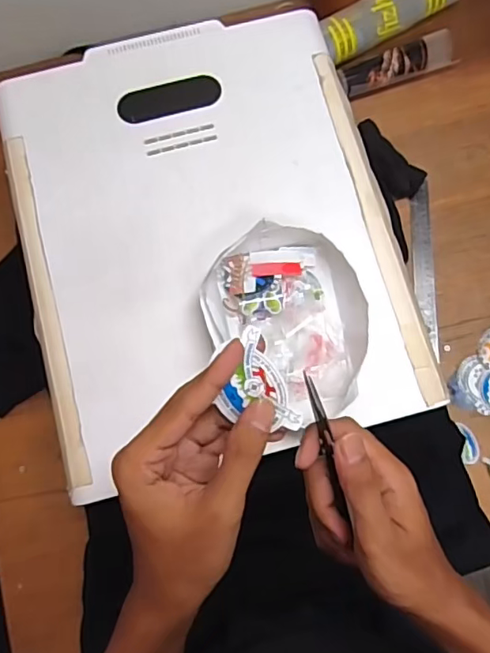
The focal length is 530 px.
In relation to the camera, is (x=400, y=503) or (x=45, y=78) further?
(x=45, y=78)

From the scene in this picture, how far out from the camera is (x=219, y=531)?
283 millimetres

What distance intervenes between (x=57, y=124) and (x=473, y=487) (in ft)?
2.208

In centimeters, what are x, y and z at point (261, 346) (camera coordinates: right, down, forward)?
(1.0, 1.1, 30.3)

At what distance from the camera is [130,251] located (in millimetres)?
590

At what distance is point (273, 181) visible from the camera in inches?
23.83

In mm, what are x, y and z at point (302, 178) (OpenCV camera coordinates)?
(65, -168, 605)

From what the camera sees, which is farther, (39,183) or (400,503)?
(39,183)

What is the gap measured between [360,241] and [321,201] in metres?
0.064

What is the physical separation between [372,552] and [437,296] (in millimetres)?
505

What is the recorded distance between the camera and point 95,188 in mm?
606

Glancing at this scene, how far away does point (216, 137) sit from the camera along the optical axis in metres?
0.614

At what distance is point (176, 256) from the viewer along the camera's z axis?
0.586 m

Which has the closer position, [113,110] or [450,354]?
[113,110]

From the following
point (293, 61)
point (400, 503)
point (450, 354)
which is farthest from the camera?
point (450, 354)

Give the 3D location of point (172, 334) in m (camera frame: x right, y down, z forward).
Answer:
(-0.077, 0.008, 0.567)

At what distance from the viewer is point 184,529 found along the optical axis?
0.922ft

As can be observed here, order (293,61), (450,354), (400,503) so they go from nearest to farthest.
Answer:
(400,503) → (293,61) → (450,354)

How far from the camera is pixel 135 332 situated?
56.8 centimetres

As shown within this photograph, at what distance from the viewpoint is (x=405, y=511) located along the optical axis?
1.058 feet

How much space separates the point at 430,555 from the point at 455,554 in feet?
1.213

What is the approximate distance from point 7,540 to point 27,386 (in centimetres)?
19.5

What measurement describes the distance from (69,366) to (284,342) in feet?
0.744
